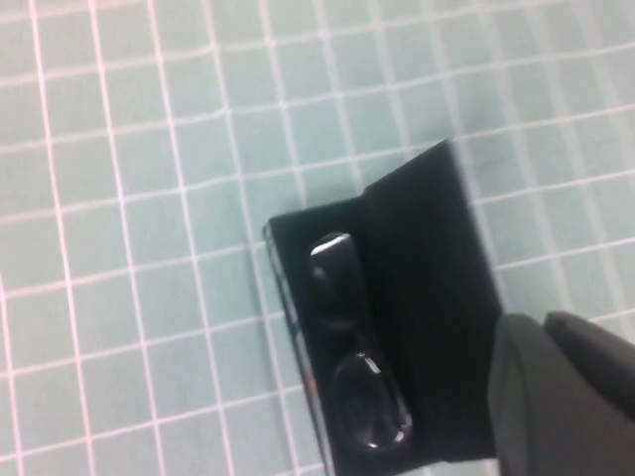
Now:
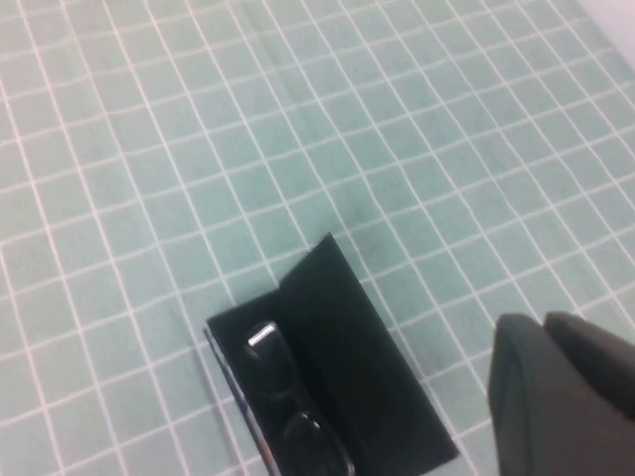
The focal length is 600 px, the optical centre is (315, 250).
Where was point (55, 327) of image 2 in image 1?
[93, 190]
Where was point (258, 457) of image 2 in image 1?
[300, 387]
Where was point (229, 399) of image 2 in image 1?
[278, 314]
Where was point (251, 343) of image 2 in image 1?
[316, 255]
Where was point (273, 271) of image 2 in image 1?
[359, 171]
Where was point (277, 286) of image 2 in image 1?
[359, 193]
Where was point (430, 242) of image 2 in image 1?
[564, 170]
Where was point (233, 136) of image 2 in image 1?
out of view
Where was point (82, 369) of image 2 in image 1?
[118, 246]
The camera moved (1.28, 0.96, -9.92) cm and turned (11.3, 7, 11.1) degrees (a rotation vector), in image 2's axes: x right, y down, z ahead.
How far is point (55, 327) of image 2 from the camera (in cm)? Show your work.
In image 1: (93, 190)
Lens distortion: small
With the camera's turn undone = (93, 190) rotated by (-11.3, -7, -11.1) degrees = (7, 362)
Parallax in x = 7 − 55 = -48 px
Pixels from centre = 7 − 315 = -308 px
Depth = (focal length × move right − pixels from centre × move ahead) / parallax = (600 × 1.28 − (-308) × (-9.92)) / (-48) = (768 − 3055.36) / (-48) = -2287.36 / (-48) = 47.7 cm
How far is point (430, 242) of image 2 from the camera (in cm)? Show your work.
In image 1: (564, 170)
Lens distortion: small
With the camera's turn undone = (564, 170) rotated by (-11.3, -7, -11.1) degrees = (472, 252)
Parallax in x = 472 − 430 = 42 px
Pixels from centre = 472 − 315 = 157 px
Depth = (focal length × move right − pixels from centre × move ahead) / parallax = (600 × 1.28 − 157 × (-9.92)) / 42 = (768 − (-1557.44)) / 42 = 2325.44 / 42 = 55.4 cm
